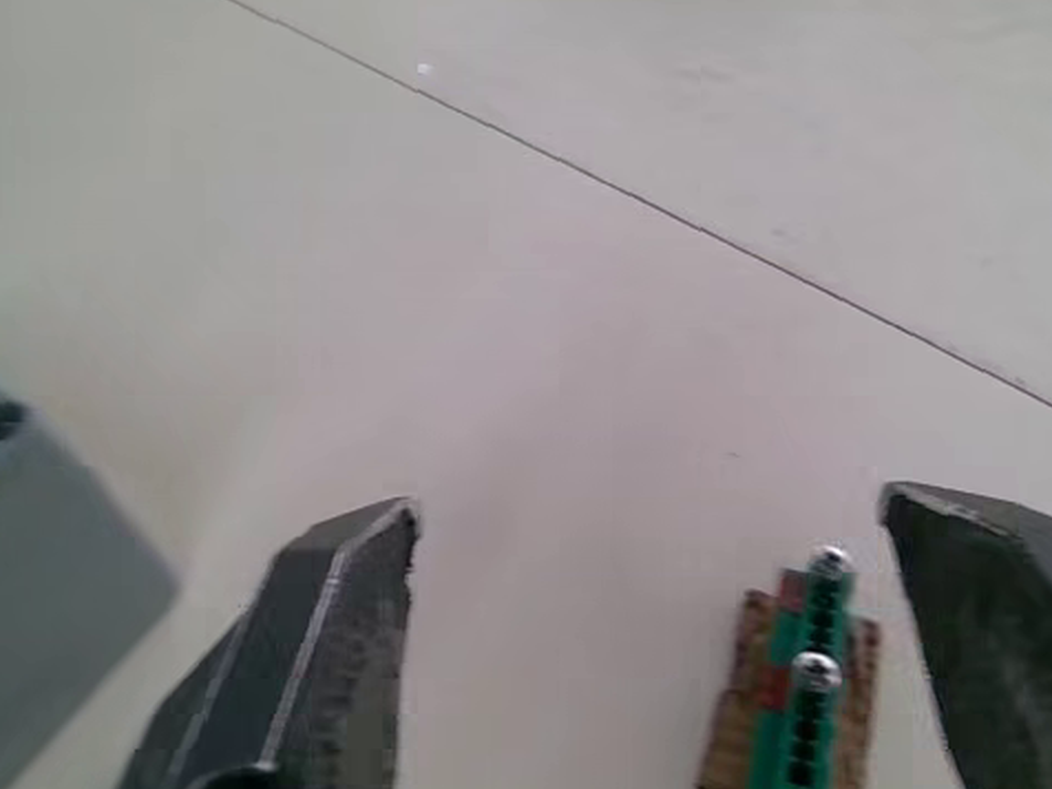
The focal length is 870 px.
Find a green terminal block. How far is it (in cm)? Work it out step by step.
Position in the image: (792, 765)
Endpoints: (761, 690), (838, 699)
Size in pixels = √((838 − 761)² + (699 − 690)²) = 78 px
True size ≈ 1.4 cm
Distance from the camera = focal length × true size ÷ size in pixels = 870 × 1.4 ÷ 78 = 15.6 cm
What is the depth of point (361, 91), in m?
0.293
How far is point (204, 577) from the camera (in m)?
0.189
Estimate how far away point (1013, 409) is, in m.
0.216
